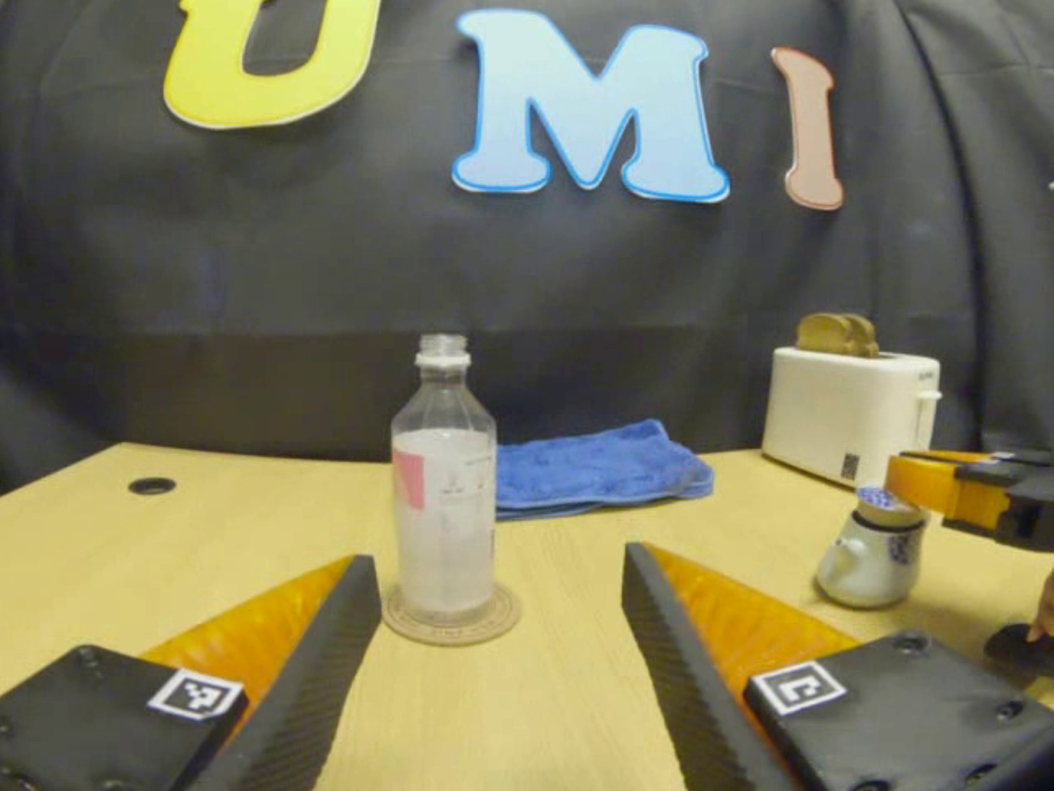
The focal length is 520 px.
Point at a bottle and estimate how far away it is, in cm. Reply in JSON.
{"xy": [439, 426], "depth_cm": 29.4}
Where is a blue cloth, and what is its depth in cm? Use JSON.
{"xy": [612, 467], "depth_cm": 58.3}
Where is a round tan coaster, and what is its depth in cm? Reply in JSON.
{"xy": [490, 623], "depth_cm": 31.1}
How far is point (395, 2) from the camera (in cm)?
61.7
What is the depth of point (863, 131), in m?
0.732
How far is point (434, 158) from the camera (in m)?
0.638
